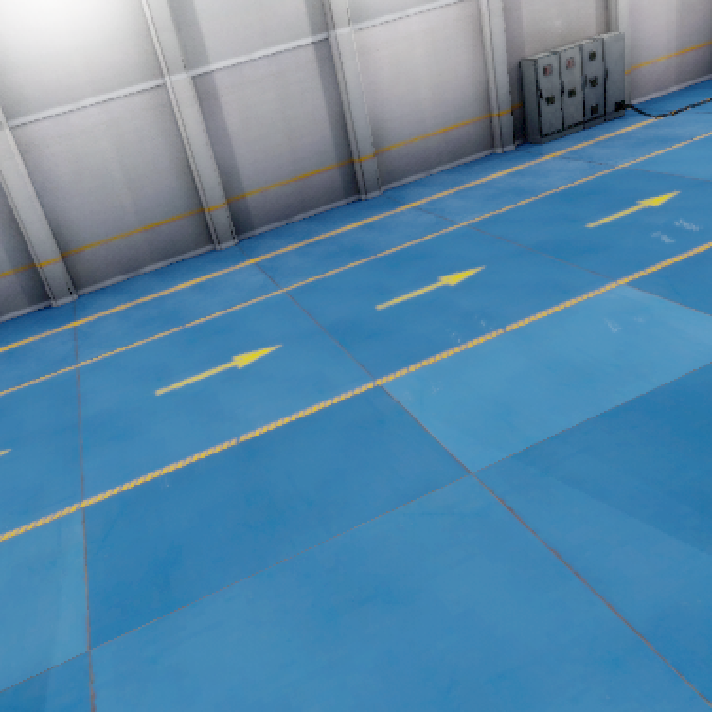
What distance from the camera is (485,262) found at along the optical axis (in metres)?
10.9

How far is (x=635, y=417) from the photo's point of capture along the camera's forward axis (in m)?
7.02

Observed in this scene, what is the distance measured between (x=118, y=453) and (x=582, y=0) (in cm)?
1614

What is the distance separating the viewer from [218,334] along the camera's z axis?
1036 centimetres

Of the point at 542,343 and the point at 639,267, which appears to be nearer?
the point at 542,343

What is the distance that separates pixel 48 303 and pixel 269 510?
9377 millimetres

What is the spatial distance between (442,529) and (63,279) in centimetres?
1051

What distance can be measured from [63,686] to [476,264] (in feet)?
27.9

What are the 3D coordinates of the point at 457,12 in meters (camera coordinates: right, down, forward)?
(2.46, -8.54, 14.53)

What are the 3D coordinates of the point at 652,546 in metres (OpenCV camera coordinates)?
(2.38, 1.51, 5.69)

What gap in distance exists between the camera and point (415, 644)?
17.1 feet

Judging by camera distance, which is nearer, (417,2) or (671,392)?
(671,392)

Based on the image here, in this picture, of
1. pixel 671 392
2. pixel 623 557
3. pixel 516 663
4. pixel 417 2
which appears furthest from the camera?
pixel 417 2

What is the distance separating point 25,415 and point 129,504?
11.2 ft

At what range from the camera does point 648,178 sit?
12826 millimetres

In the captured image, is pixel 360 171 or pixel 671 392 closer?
pixel 671 392

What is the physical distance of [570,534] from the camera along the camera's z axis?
589 centimetres

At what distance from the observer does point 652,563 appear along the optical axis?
5553 mm

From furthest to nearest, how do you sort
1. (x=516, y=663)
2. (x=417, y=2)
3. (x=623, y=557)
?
(x=417, y=2) > (x=623, y=557) > (x=516, y=663)

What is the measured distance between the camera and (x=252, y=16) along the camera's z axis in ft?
40.9

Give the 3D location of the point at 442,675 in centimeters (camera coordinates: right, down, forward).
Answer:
(58, 232, 499)

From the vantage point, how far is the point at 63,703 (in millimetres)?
5139

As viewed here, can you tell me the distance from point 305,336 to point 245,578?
452 cm
